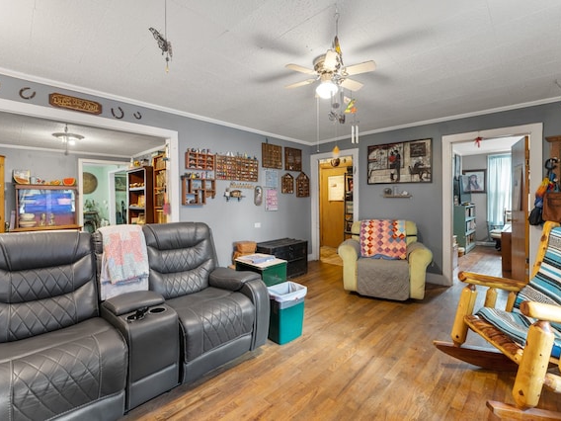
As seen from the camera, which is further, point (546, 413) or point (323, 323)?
point (323, 323)

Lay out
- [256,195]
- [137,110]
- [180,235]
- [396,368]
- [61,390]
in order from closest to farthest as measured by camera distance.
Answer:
1. [61,390]
2. [396,368]
3. [180,235]
4. [137,110]
5. [256,195]

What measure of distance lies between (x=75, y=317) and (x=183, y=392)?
34.3 inches

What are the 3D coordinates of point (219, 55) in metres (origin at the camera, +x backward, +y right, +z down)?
(-2.18, -0.50, -1.25)

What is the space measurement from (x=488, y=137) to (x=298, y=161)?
9.65ft

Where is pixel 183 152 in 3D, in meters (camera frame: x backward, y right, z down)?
(-3.62, -1.32, -0.78)

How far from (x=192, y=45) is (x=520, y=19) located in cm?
224

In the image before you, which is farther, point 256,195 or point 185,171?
point 256,195

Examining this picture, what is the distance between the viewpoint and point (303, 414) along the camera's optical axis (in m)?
1.61

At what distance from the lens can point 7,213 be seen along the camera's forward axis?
4.73 m

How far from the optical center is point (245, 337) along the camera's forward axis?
208cm

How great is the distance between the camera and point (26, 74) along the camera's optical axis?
7.94ft

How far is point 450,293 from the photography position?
3.72 m

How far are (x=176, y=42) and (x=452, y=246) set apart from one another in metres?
4.36

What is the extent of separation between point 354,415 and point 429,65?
273cm

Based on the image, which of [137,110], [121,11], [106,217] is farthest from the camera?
[106,217]

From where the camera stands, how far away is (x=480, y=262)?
5.36m

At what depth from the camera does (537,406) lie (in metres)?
1.70

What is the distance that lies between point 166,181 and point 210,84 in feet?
4.89

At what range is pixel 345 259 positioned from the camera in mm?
3675

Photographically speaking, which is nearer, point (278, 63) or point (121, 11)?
point (121, 11)

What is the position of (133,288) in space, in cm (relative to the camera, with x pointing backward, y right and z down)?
(-205, -114, 60)

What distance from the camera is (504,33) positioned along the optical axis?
6.38ft
